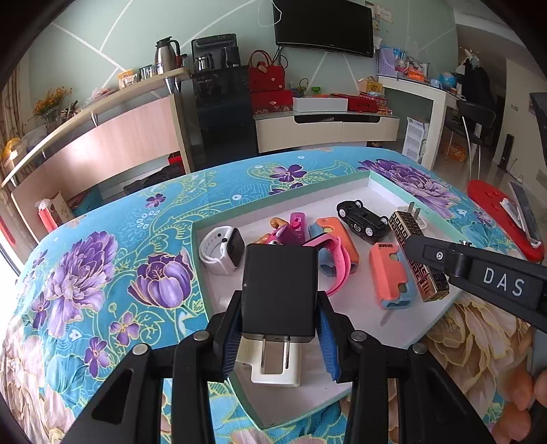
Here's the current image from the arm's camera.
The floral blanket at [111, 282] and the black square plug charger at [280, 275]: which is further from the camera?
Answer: the floral blanket
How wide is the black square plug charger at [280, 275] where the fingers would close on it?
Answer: 0.04 m
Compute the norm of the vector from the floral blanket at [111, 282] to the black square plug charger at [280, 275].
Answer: 0.24 m
